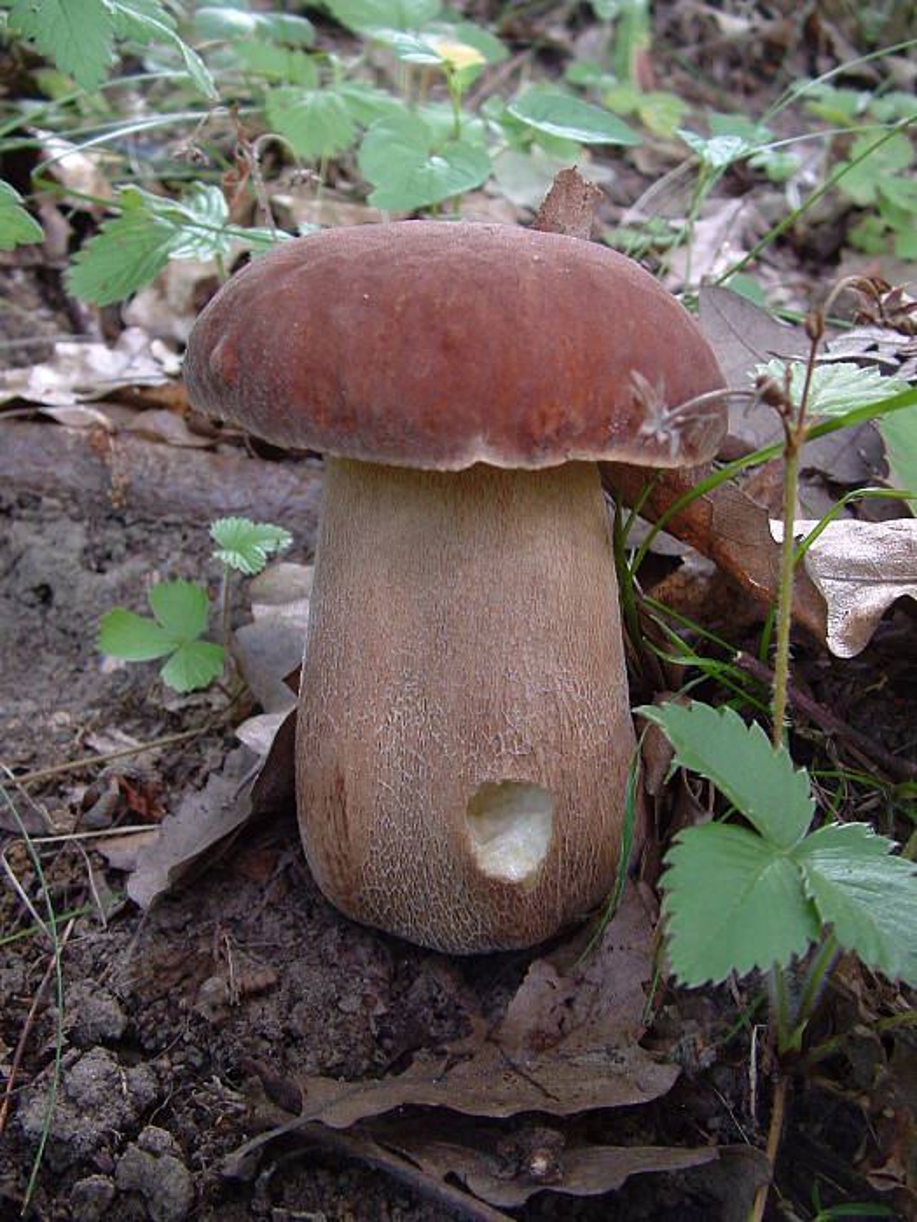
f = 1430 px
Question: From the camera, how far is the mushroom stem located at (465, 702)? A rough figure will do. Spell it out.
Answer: Twenty-eight centimetres

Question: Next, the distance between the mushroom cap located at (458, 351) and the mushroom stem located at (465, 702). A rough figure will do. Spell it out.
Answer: Seven centimetres

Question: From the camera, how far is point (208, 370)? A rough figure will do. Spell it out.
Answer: Twenty-seven centimetres

